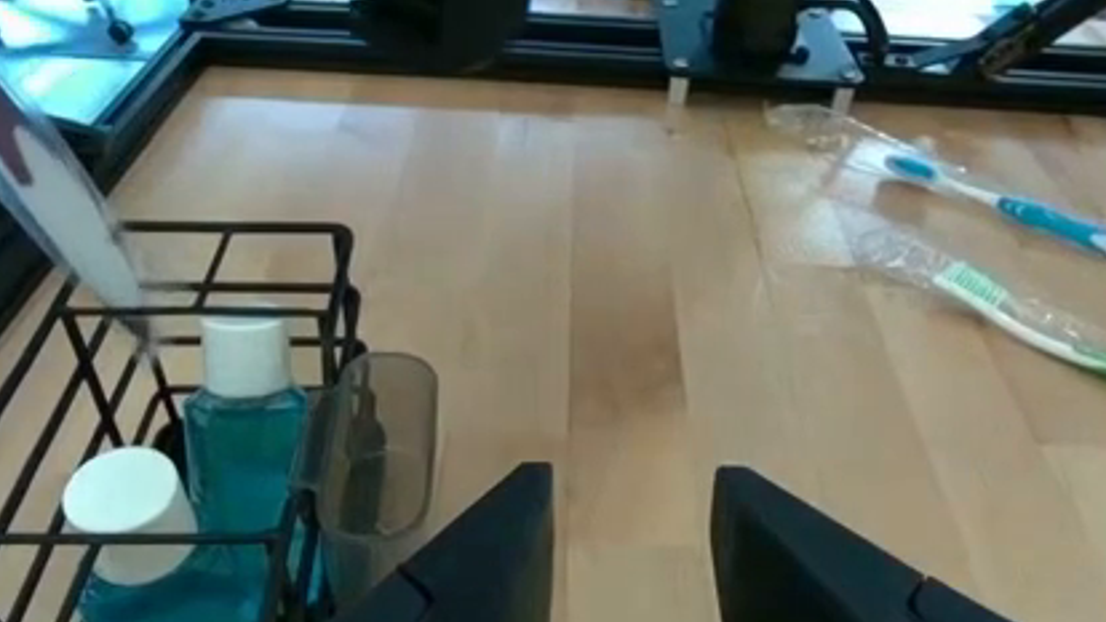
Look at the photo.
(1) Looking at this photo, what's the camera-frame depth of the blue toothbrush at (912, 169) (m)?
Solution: The depth is 0.490 meters.
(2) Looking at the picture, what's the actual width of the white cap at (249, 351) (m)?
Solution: 0.022 meters or so.
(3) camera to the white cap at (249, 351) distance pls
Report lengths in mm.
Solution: Looks like 225 millimeters.
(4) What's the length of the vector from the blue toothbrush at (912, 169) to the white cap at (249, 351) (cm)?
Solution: Somewhere around 40.2 centimeters.
